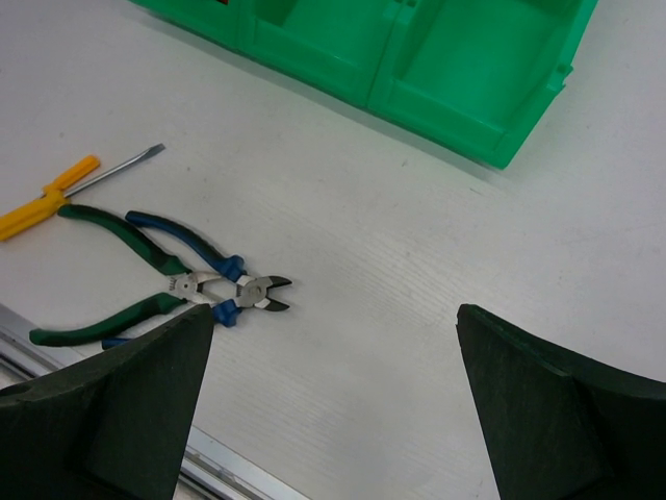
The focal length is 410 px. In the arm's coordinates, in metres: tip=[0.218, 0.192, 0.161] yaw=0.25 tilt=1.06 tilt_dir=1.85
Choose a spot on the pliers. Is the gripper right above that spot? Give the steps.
Pliers: at (185, 281)
Going straight down, the gripper lands at: (346, 330)
Error right in the picture ≈ -0.124 m
Error up in the picture ≈ 0.038 m
Picture right, in the arm's axes = (cos(yaw), sin(yaw)) = (cos(0.25), sin(0.25)) = (0.969, 0.247)
Picture up, in the arm's axes = (-sin(yaw), cos(yaw)) = (-0.247, 0.969)
Move = error right × picture right + error up × picture up = -0.124 × (0.969, 0.247) + 0.038 × (-0.247, 0.969) = (-0.130, 0.006) m
New position = tip + move = (0.218, 0.192) + (-0.130, 0.006) = (0.088, 0.198) m
Distance to move = √((-0.130)² + 0.006²) = 0.130 m
Lined up (within 0.02 m)? 0.130 ≥ 0.02, so no
